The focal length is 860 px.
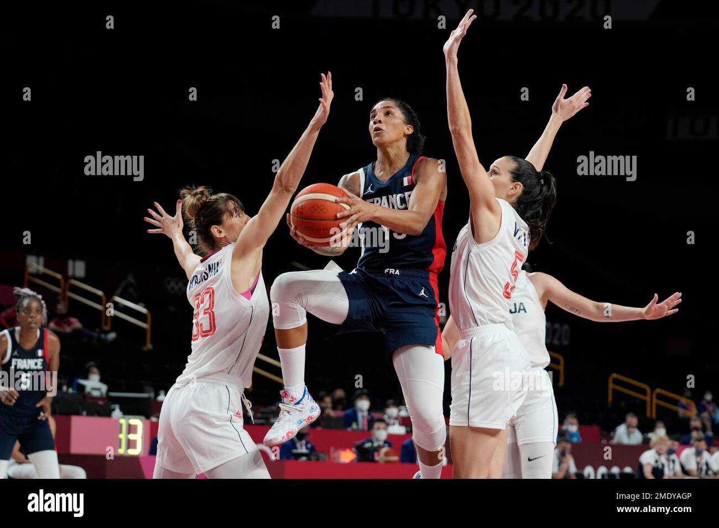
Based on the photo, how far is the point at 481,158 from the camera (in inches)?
803

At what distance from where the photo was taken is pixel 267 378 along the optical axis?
17.0m

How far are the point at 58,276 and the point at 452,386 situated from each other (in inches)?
586

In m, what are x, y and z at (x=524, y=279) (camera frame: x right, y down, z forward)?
(1.11, 0.11, 5.79)

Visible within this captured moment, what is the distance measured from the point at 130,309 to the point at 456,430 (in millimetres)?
15391

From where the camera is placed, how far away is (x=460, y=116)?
4.51m

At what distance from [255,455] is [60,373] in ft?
32.5

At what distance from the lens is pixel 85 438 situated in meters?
10.4

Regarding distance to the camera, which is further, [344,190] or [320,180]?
[320,180]

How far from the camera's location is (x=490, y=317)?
470 cm

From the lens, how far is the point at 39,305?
7949mm

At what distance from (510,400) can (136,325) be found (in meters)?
14.5

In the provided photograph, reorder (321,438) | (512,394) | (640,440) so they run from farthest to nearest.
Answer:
(640,440)
(321,438)
(512,394)

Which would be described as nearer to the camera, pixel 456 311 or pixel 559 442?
pixel 456 311

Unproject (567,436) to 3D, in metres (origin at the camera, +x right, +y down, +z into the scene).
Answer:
(3.38, 2.81, 13.97)

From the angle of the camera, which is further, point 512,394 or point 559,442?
point 559,442

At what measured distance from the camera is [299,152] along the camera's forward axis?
452 cm

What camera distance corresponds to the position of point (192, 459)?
431 centimetres

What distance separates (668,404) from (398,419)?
9169 mm

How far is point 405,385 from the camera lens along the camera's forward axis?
4.88 m

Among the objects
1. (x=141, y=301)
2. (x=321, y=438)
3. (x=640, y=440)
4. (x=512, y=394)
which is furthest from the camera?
(x=141, y=301)

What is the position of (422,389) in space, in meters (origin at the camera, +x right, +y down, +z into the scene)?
(0.36, 0.70, 4.82)

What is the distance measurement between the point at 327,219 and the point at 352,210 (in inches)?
12.6
